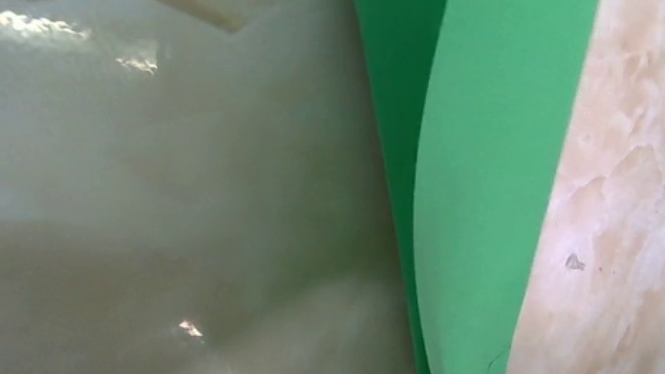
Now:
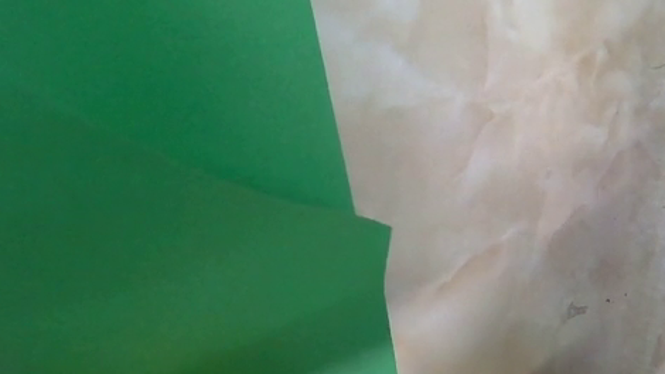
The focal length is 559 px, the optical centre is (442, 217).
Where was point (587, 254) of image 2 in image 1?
[596, 219]
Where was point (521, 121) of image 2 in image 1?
[580, 85]
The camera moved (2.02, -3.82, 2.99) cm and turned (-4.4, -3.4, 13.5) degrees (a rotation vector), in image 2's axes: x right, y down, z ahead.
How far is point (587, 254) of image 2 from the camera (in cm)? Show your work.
Same point in image 1: (596, 219)
Lens distortion: small
Without the rotation = (596, 219) rotated by (4.4, 3.4, -13.5) degrees = (624, 135)
Disparity in y = 135 - 254 = -119 px
Pixels from centre = 135 - 217 = -82 px
Depth = (focal length * move down - pixels from centre * move ahead) / disparity = (559 * (-3.82) - (-82) * 2.99) / (-119) = (-2135.38 - (-245.18)) / (-119) = -1890.2 / (-119) = 15.9 cm
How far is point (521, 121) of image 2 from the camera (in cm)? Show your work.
Same point in image 1: (580, 85)
Lens distortion: small
Without the rotation = (580, 85) rotated by (4.4, 3.4, -13.5) degrees = (578, 3)
Disparity in y = 3 - 121 = -118 px
Pixels from centre = 3 - 217 = -214 px
Depth = (focal length * move down - pixels from centre * move ahead) / disparity = (559 * (-3.82) - (-214) * 2.99) / (-118) = (-2135.38 - (-639.86)) / (-118) = -1495.52 / (-118) = 12.7 cm
